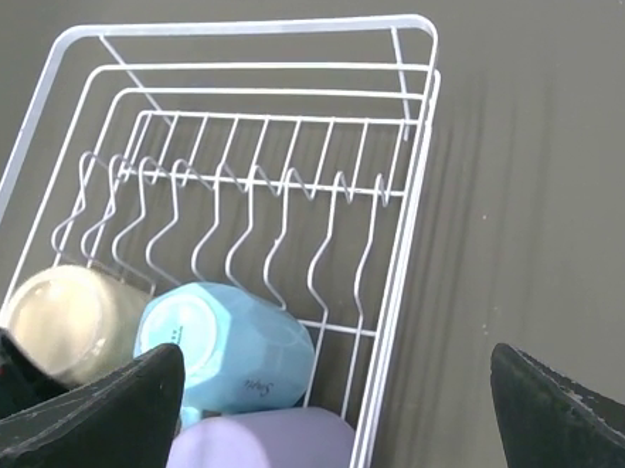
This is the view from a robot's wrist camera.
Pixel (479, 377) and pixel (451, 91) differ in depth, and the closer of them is pixel (479, 377).
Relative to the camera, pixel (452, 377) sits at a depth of 37.5 centimetres.
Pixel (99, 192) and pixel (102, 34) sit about 14.9 centimetres from each other.
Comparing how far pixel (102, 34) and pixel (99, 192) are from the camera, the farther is pixel (99, 192).
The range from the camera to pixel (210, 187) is 49.1 centimetres.
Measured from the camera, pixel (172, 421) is 13.9 centimetres away.
